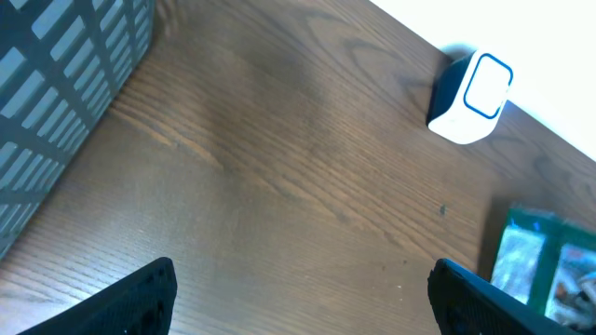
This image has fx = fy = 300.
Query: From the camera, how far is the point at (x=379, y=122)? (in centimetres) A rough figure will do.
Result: 46 cm from the camera.
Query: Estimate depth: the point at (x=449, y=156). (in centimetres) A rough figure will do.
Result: That's 50 cm.
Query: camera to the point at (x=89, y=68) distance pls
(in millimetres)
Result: It's roughly 197 mm from the lens.
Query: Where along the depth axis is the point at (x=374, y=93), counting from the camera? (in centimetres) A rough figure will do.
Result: I'd estimate 47 cm.
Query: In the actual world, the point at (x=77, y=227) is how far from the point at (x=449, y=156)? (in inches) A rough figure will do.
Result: Roughly 20 in.
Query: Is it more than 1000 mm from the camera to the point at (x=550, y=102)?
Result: No
